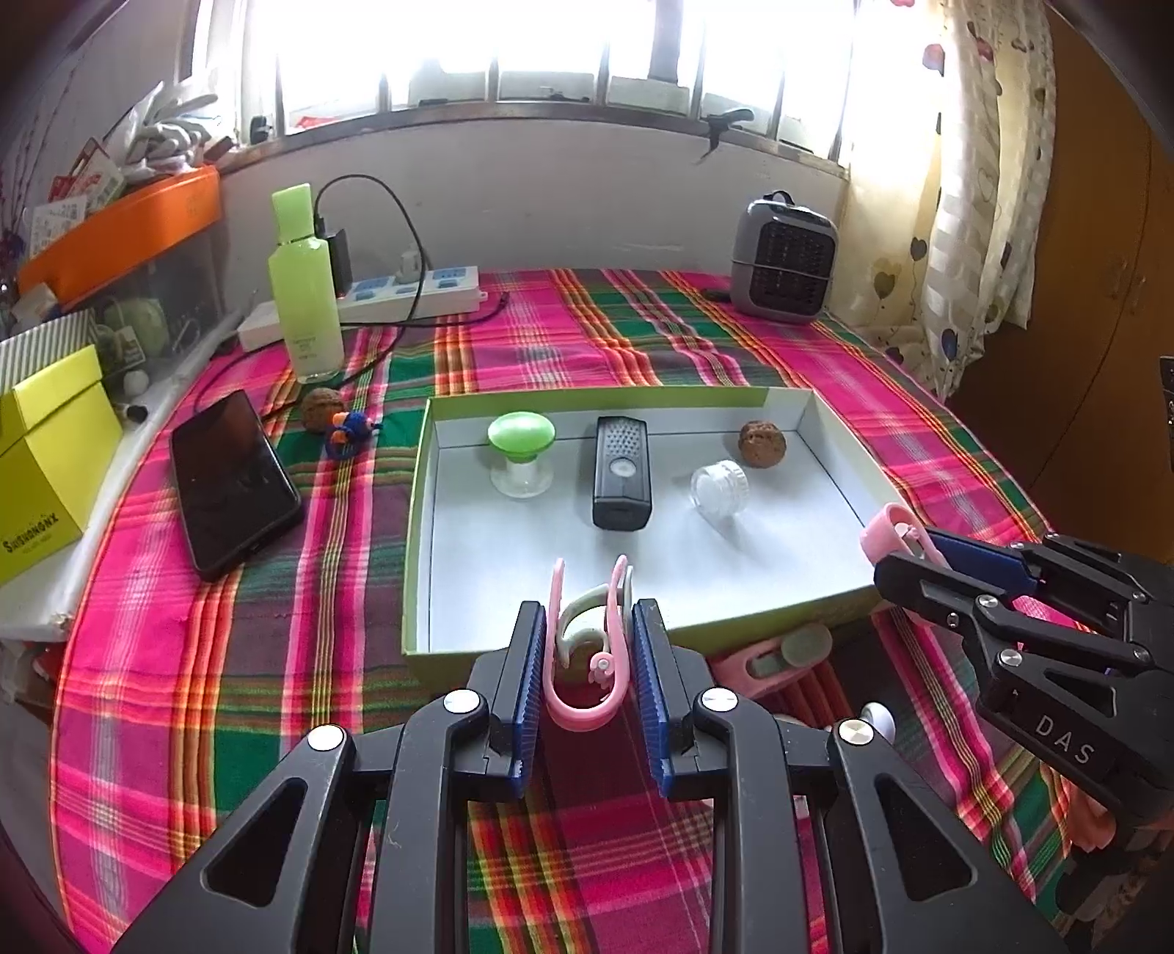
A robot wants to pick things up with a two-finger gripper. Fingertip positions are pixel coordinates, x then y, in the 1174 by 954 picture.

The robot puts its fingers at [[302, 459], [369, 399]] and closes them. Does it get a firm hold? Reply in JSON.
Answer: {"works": true}

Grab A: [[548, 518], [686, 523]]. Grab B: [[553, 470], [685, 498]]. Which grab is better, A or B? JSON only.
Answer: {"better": "A", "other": "blocked"}

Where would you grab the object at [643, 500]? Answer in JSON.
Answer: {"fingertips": [[573, 480], [664, 487]]}

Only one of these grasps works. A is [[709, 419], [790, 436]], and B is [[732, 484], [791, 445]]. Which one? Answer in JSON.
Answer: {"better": "B", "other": "misses"}

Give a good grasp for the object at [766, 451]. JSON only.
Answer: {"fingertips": [[713, 448], [799, 463]]}

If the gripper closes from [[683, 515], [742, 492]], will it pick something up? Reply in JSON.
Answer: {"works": true}

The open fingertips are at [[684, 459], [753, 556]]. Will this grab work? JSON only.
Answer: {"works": true}

